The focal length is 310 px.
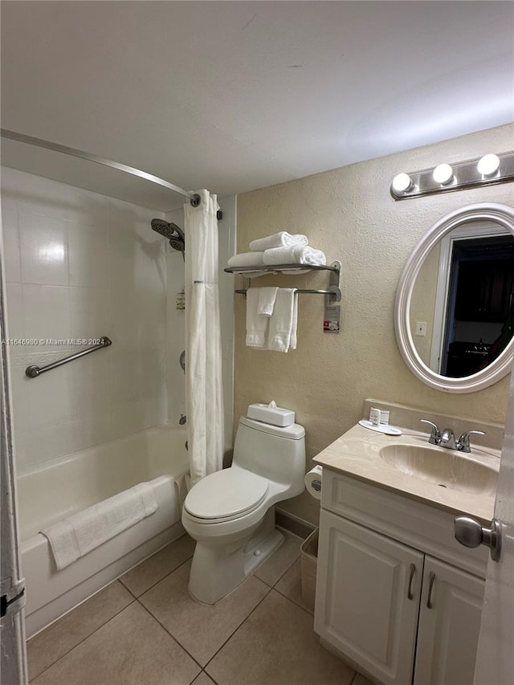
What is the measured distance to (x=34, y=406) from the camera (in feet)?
6.06

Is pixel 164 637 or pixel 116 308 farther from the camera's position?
pixel 116 308

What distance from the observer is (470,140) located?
1262mm

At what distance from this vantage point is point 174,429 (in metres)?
2.46

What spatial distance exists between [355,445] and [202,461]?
0.94 metres

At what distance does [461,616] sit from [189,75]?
6.17ft

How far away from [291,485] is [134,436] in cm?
132

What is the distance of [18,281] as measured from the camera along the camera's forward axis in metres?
1.74

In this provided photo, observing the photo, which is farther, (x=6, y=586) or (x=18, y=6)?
(x=18, y=6)

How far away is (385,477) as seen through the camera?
1.05m

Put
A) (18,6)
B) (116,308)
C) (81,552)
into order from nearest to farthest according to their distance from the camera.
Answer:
(18,6)
(81,552)
(116,308)

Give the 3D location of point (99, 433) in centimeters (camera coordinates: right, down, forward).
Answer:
(-112, 65, 217)

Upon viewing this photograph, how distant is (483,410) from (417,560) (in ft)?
2.22

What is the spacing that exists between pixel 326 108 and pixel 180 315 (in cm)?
171

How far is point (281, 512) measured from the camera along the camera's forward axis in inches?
77.4

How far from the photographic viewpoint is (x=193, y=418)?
70.6 inches

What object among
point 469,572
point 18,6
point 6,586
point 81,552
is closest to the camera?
point 6,586

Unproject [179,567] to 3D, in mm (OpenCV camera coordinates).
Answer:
(-424, 1229, 1671)

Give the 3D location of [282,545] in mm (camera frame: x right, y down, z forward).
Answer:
(153, 1228, 1847)

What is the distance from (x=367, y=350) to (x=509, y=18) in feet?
3.83

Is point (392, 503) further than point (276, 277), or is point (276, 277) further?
point (276, 277)

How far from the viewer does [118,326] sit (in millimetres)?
2227

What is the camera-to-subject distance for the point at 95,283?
6.82 feet
